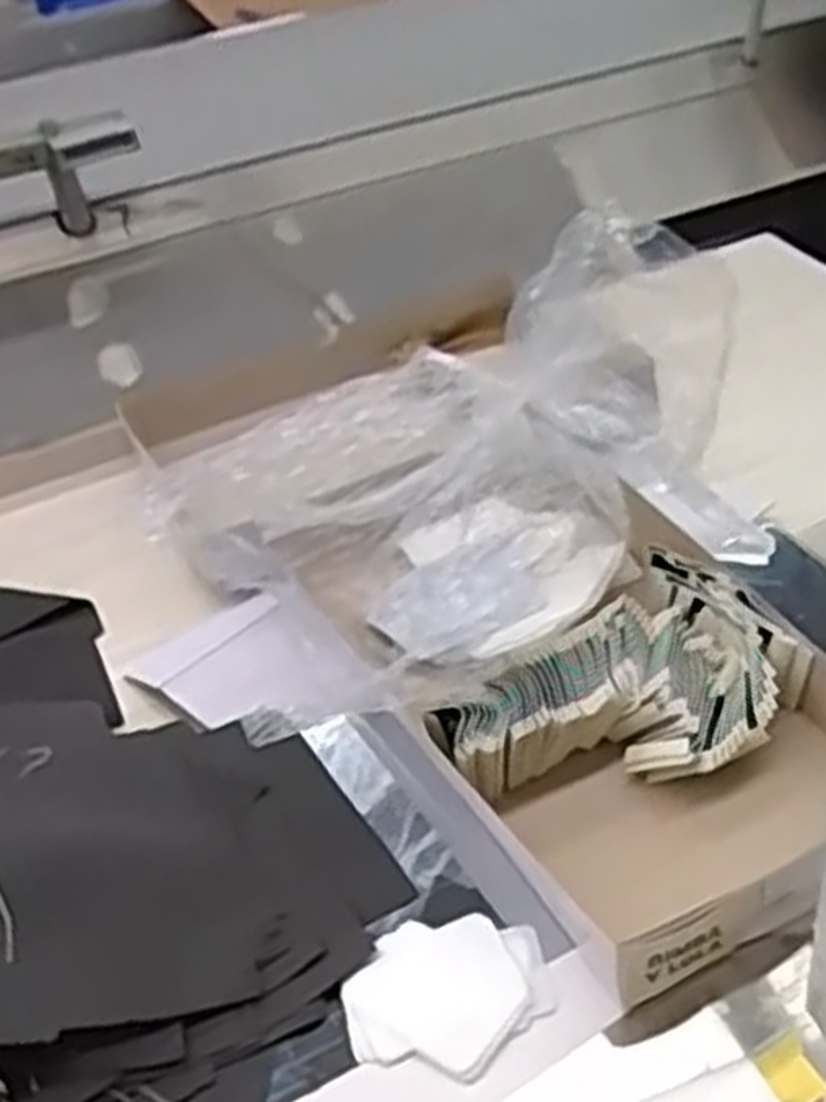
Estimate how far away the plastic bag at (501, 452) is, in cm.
60.9
